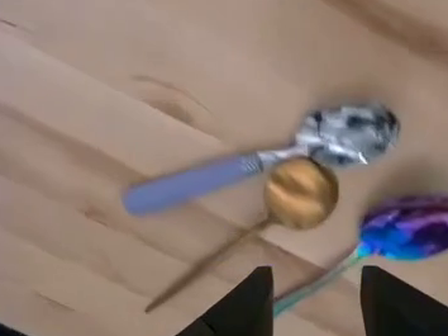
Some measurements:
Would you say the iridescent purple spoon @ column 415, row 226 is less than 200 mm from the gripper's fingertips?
Yes.
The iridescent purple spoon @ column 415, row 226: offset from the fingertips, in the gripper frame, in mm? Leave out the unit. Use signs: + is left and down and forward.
[-55, +25, +95]
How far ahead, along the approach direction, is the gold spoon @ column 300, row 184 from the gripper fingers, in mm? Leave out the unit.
114
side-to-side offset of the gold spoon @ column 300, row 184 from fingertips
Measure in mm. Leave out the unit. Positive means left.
+2
